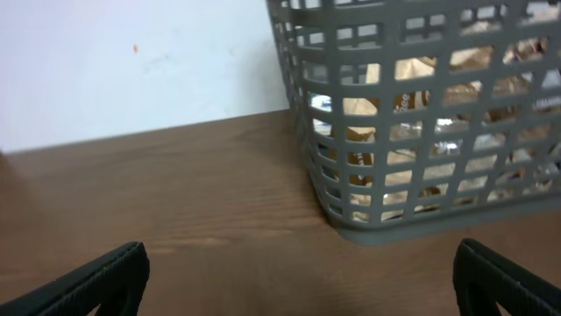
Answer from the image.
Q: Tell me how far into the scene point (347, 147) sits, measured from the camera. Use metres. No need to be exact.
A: 0.22 meters
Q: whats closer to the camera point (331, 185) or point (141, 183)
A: point (331, 185)
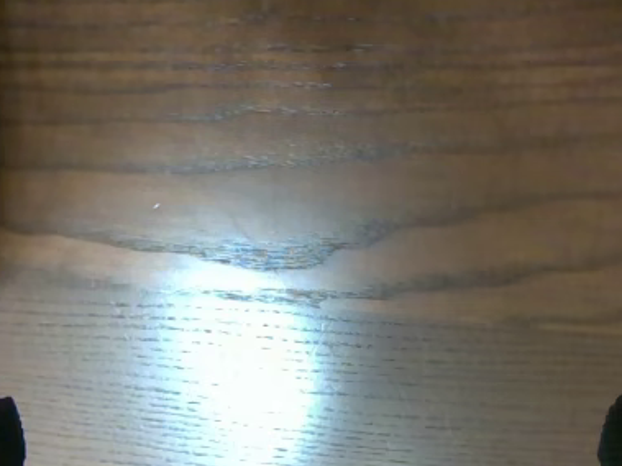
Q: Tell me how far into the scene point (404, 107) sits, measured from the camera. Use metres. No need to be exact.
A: 0.17 meters
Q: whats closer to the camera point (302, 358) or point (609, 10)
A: point (609, 10)
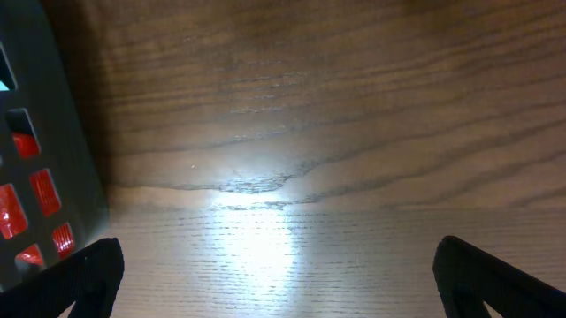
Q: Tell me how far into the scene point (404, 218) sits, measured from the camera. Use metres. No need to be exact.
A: 0.19 meters
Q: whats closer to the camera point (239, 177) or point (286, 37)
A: point (286, 37)
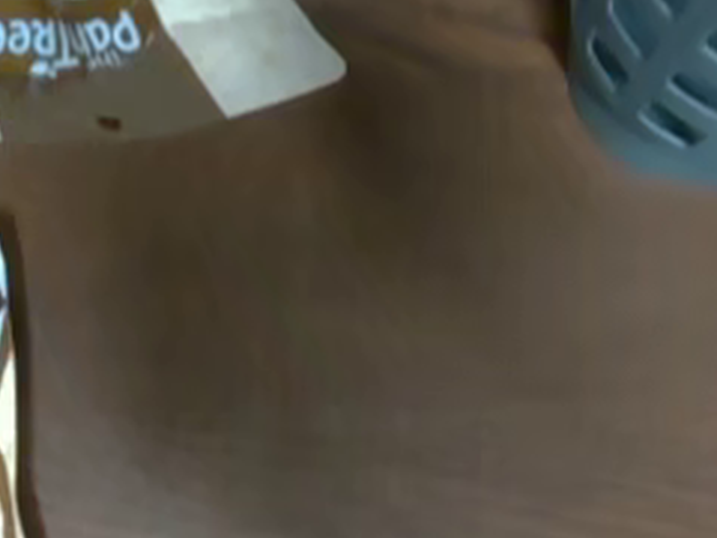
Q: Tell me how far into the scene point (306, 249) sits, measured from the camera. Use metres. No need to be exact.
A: 0.32 meters
